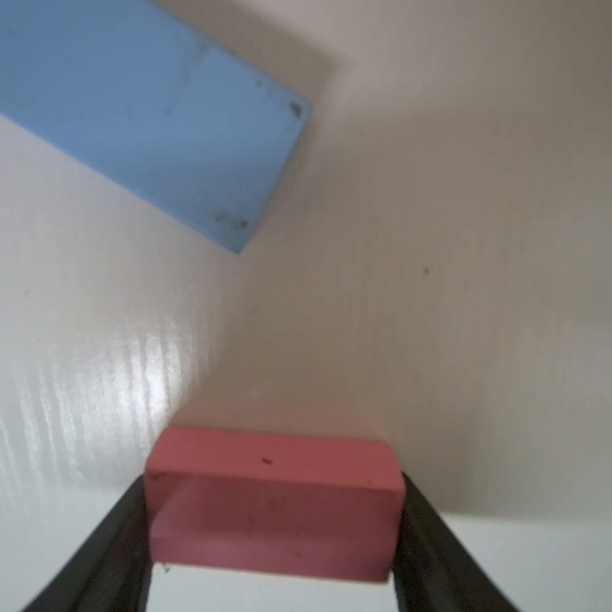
In the wrist camera image, the vertical offset of the pink block at [271, 456] from the gripper's pointing line is 0.8 inches up.
